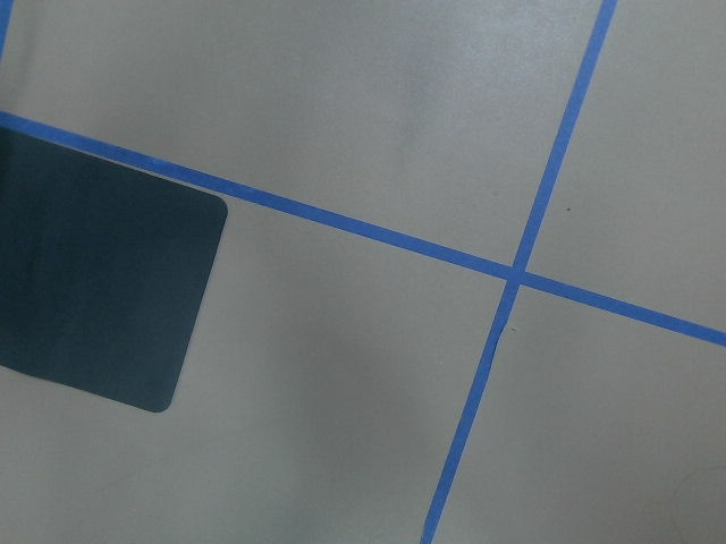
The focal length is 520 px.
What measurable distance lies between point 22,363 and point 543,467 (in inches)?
15.51

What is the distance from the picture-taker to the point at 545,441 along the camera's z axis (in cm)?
39.5

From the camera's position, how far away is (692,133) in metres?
0.38

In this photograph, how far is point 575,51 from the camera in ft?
1.21

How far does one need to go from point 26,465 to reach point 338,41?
0.38 m

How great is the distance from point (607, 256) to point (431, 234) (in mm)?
130

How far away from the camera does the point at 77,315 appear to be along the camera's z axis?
37.6cm

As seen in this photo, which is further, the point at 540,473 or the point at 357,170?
the point at 540,473

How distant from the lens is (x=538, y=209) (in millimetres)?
378

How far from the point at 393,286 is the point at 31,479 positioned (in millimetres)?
305

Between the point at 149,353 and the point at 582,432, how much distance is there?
328 millimetres

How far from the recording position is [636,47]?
36.9 centimetres

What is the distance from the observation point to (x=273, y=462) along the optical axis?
0.39m

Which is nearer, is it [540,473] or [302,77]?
[302,77]

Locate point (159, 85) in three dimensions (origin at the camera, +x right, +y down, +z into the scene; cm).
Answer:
(-14.1, -12.8, 36.2)

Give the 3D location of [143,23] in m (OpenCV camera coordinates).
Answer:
(-0.151, -0.170, 0.358)

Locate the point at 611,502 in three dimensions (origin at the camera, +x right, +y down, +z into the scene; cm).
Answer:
(19.1, 17.9, 40.2)

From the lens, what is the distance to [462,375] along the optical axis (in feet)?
1.27

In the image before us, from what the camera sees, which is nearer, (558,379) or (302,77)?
(302,77)

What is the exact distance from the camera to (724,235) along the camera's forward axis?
384 millimetres

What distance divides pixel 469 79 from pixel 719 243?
0.22 meters
